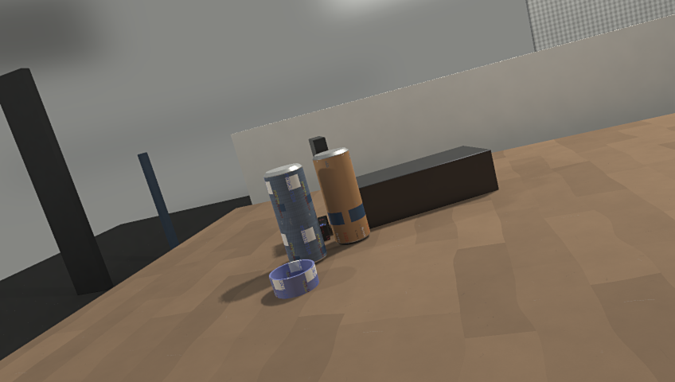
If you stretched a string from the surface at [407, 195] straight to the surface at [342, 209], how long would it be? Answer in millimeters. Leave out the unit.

119

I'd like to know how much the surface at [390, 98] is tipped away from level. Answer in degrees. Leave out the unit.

90

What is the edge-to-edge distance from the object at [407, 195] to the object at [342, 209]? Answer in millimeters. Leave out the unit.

6

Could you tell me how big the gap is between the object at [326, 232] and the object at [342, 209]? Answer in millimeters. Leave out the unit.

17

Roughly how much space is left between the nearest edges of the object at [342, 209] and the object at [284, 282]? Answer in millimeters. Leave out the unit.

98

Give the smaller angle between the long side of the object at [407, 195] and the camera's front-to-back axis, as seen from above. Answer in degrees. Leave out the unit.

84

